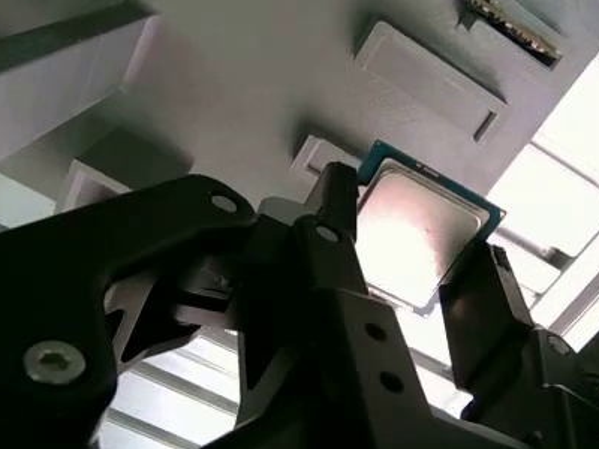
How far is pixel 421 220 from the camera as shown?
145mm

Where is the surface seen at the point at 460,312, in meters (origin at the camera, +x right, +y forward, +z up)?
(0.040, 0.144, -0.022)

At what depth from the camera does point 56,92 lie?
0.18 metres

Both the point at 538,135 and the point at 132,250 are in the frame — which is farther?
the point at 538,135

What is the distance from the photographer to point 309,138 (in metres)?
0.23

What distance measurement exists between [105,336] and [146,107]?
17.9 centimetres

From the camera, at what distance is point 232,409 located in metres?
0.32

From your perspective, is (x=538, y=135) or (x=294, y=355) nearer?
(x=294, y=355)

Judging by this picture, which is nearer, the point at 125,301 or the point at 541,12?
the point at 125,301

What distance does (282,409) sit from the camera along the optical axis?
7.7 centimetres

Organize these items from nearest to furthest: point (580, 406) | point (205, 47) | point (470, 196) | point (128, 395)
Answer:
1. point (580, 406)
2. point (470, 196)
3. point (205, 47)
4. point (128, 395)

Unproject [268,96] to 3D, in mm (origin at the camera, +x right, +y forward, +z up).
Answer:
(-11, 232, 48)

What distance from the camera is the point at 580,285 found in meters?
0.26

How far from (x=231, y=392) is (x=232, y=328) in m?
0.21

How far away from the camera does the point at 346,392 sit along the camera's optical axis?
0.247ft

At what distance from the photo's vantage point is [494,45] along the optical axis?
0.695 ft

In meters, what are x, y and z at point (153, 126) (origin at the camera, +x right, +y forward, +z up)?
(-0.057, 0.244, 0.038)

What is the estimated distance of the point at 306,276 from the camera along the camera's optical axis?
10.0cm

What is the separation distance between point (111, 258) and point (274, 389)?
0.03 metres

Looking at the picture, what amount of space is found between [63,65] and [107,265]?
4.11 inches

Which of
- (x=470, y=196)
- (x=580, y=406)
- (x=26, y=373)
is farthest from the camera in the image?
(x=470, y=196)

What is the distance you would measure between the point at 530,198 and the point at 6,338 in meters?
0.22

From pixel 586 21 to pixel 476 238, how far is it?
11.2cm
